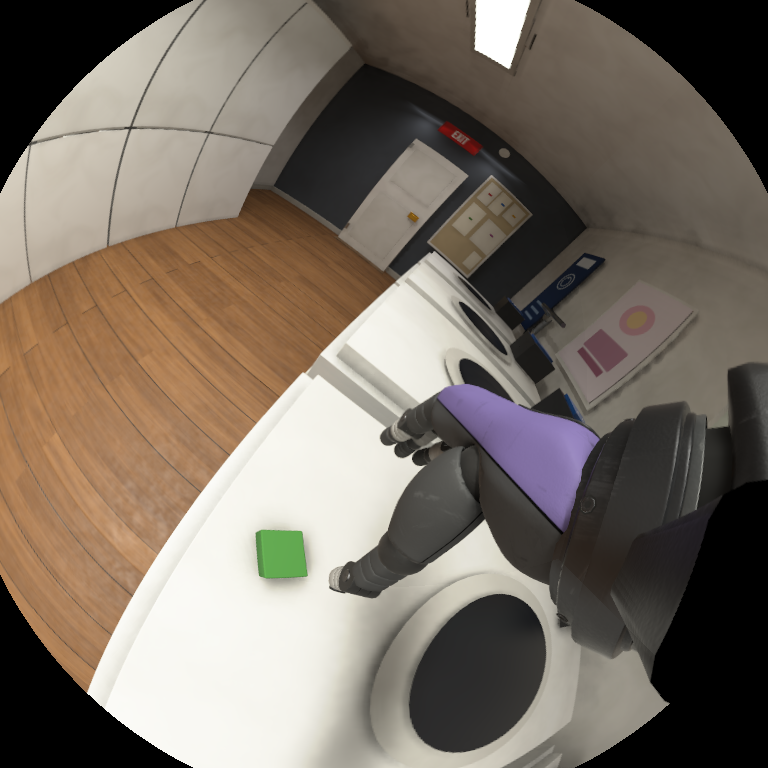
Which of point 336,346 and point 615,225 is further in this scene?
point 615,225

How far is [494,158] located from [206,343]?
4289 millimetres

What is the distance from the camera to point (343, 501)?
1.145ft

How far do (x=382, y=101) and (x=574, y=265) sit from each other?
12.529 feet

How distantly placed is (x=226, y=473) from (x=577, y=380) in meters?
2.04

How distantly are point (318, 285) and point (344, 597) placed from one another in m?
2.60

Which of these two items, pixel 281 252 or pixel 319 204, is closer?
pixel 281 252

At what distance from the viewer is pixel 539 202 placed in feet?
8.92

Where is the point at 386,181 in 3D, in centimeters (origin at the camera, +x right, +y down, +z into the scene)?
(3.7, -299.7, 300.9)

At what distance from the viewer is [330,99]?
2341 mm

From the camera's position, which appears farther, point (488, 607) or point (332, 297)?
point (332, 297)

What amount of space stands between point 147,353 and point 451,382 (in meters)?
1.52

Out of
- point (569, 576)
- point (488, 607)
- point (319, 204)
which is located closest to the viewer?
point (569, 576)

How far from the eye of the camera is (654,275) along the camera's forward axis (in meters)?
1.18

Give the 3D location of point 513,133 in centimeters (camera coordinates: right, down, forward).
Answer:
(170.9, -330.6, 193.8)

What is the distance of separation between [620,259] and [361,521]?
3242 millimetres

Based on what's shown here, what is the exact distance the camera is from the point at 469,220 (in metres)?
3.06

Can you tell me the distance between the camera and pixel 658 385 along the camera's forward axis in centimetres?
90.0

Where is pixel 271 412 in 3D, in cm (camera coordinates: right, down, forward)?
(-19.5, 4.9, 41.7)

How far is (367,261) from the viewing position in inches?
146.10

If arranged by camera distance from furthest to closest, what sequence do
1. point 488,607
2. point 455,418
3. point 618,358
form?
point 618,358 > point 488,607 > point 455,418

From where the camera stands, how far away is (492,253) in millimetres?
3243

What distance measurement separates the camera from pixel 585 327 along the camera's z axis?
5.906ft
